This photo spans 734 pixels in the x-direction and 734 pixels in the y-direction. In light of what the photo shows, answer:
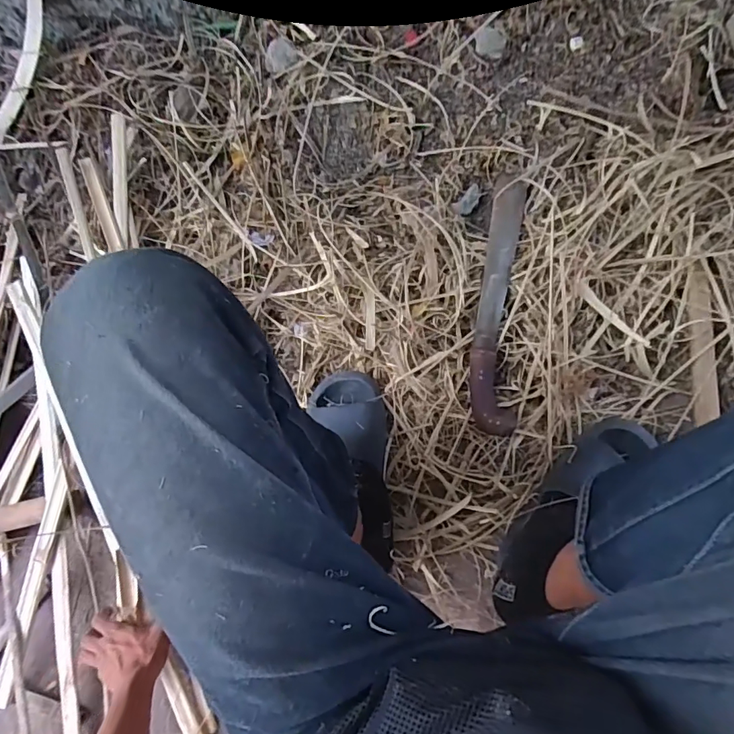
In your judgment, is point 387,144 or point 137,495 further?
point 387,144

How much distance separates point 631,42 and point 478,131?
242mm

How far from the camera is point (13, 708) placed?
67.6 centimetres

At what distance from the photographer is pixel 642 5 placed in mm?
776

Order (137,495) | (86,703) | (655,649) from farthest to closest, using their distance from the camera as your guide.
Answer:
1. (86,703)
2. (655,649)
3. (137,495)

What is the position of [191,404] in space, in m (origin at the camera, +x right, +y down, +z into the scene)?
(-0.102, 0.022, 0.273)

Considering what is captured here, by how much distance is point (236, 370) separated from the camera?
11.95 inches

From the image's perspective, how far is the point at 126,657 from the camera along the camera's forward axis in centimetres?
59.4

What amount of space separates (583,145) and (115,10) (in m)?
0.77

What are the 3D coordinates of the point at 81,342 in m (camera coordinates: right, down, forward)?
(-0.158, -0.013, 0.259)

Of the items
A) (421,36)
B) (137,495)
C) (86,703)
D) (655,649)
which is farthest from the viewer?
(421,36)

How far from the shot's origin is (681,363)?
74.7 centimetres

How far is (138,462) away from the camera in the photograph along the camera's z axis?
26.8cm

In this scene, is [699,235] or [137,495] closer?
[137,495]

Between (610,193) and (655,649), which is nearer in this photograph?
(655,649)

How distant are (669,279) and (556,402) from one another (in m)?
0.23

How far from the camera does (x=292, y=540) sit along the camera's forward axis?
31.8cm

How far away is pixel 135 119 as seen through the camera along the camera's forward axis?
31.38 inches

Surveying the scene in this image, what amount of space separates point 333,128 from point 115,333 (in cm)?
66.9

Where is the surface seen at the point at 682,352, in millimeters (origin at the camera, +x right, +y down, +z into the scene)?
(458, -18, 751)

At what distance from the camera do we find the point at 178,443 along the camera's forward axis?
10.76 inches

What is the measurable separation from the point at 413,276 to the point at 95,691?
81.5 centimetres

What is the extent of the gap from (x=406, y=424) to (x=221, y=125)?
1.925 ft
